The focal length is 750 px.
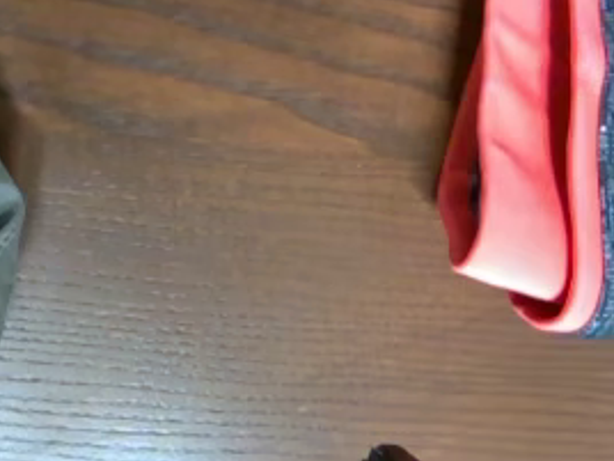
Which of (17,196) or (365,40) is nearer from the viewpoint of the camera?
(17,196)

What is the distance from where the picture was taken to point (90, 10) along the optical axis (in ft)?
0.678

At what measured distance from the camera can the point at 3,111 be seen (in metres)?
0.203

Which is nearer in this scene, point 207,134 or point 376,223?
point 207,134

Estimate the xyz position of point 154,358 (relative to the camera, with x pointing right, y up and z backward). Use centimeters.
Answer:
(-4.8, -4.0, -22.7)

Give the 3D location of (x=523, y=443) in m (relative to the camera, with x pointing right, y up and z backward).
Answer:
(0.072, -0.073, -0.271)

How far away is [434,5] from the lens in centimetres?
23.9

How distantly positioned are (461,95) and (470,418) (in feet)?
0.352

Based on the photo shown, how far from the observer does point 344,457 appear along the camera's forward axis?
251 mm

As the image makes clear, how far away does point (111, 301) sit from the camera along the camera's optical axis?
220 mm

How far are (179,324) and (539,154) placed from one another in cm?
11.5

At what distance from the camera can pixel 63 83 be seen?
207mm

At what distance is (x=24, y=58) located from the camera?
7.97 inches

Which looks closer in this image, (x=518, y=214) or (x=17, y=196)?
(x=17, y=196)

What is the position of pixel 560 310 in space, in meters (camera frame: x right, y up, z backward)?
(0.071, -0.023, -0.228)

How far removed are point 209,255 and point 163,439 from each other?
0.060 m

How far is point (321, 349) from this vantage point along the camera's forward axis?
243 mm

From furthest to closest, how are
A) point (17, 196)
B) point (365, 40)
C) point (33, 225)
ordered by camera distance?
point (365, 40) → point (33, 225) → point (17, 196)

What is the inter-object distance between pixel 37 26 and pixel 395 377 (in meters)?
0.157

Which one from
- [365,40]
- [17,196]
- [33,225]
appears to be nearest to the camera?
[17,196]

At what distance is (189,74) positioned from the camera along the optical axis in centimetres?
21.8

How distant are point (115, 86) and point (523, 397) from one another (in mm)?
171

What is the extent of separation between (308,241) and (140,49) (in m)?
0.078
